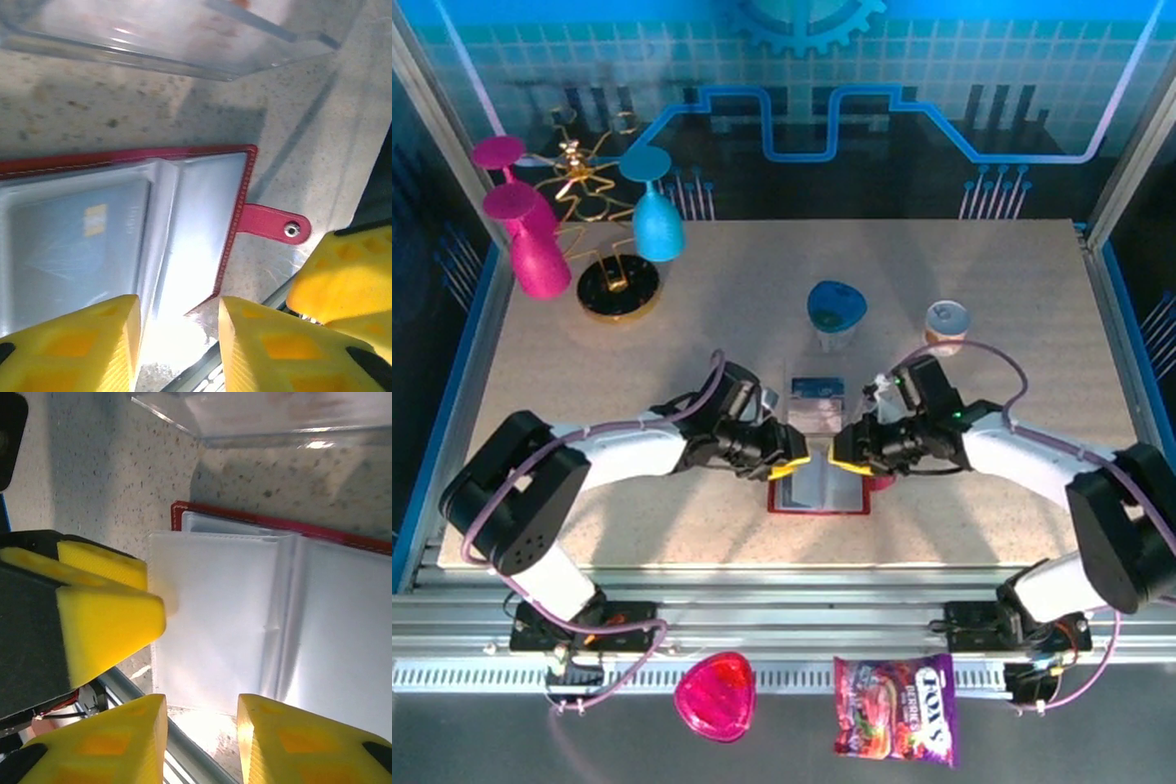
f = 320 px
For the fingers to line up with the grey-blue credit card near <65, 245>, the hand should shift 4 centimetres left.
